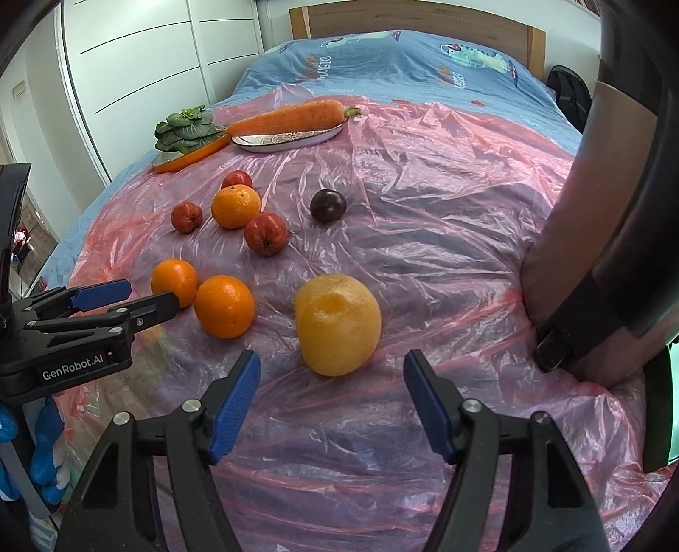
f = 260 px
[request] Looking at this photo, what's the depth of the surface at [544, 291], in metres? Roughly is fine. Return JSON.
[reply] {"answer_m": 0.13}
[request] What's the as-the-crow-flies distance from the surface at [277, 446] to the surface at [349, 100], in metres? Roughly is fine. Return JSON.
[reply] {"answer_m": 0.51}
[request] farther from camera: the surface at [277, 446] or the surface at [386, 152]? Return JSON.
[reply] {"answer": "surface at [386, 152]"}
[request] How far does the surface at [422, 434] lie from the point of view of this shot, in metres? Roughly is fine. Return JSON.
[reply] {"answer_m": 0.10}
